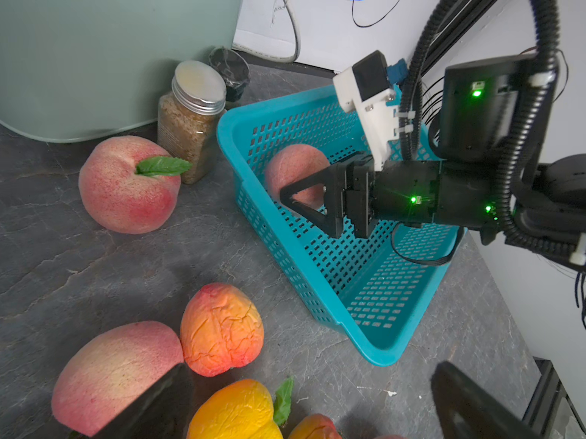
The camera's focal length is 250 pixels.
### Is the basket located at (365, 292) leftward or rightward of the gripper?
Right

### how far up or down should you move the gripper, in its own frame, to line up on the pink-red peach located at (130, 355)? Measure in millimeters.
Down by 57 mm

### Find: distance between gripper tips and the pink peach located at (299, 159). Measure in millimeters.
~227 mm

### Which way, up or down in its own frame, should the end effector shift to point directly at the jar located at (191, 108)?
Up

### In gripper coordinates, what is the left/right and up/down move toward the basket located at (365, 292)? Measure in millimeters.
Right by 73 mm, then down by 137 mm

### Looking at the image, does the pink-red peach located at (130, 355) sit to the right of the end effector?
No

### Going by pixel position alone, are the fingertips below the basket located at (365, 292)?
Yes

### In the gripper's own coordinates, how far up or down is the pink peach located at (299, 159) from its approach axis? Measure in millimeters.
Up by 25 mm

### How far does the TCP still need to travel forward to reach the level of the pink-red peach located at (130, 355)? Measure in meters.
~0.05 m

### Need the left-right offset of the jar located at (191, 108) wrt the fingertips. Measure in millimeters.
Left by 101 mm

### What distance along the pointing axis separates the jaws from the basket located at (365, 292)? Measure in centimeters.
~21 cm

